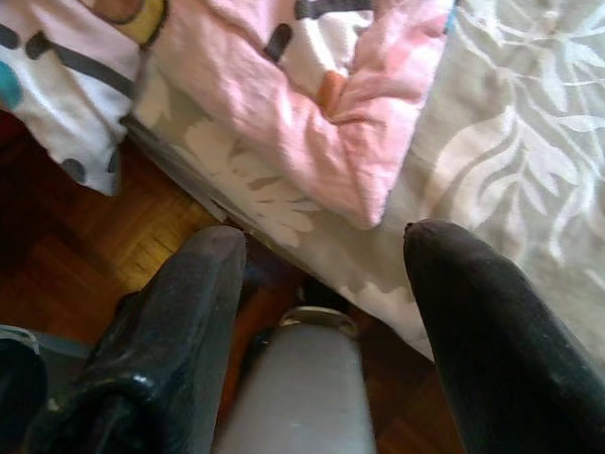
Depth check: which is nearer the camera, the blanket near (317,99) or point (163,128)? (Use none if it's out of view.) the blanket near (317,99)
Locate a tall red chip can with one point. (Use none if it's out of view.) none
